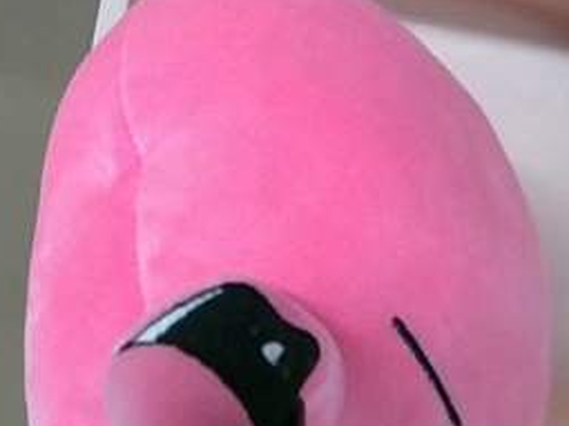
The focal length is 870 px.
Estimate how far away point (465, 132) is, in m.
0.212
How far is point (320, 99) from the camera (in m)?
0.197
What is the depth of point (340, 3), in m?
0.216
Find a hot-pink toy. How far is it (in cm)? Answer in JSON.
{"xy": [282, 213], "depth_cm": 18.3}
